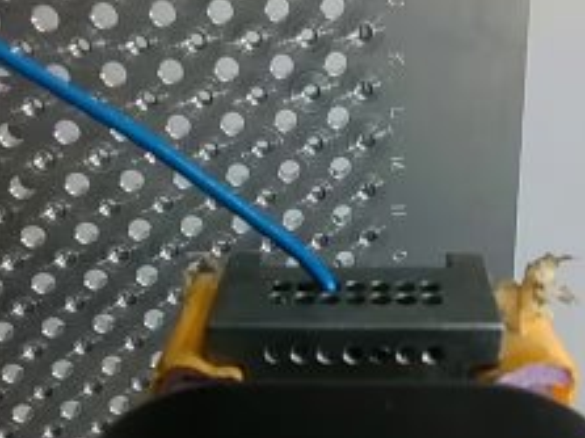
Operator: Depth to point column 394, row 156, please. [centimetres] Reply in plain English.
Robot: Close to 31.6 centimeters.
Operator: Measure point column 111, row 394 to point column 129, row 103, straight line. [centimetres] Reply in plain English.
Robot: 13.0 centimeters or so.
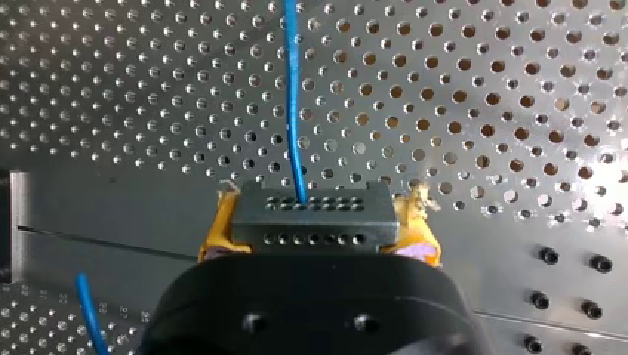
Operator: Depth to point column 242, row 136, please. [centimetres] Reply in plain English.
Robot: Close to 32.6 centimeters.
Operator: Measure point column 242, row 136 to the silver perforated metal table @ column 480, row 111, straight line. [centimetres] Reply in plain English.
Robot: 16.4 centimeters or so.
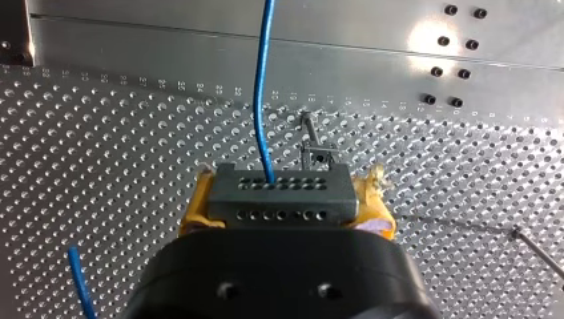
Operator: Depth to the grey connector @ column 280, row 200, please. [centimetres] Reply in plain English.
Robot: Close to 11.7 centimeters.
Operator: Measure the grey connector @ column 280, row 200 to point column 265, row 238, straight line. [centimetres] Reply in plain English.
Robot: 3.0 centimeters or so.
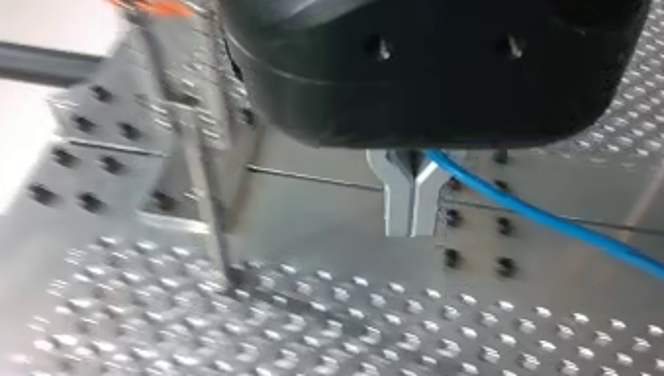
Operator: Depth to point column 496, row 361, please. [centimetres] Reply in plain English.
Robot: Close to 29.6 centimeters.
Operator: Measure point column 312, row 210 to point column 2, row 61, straight line. [centimetres] Reply in plain English.
Robot: 30.0 centimeters or so.
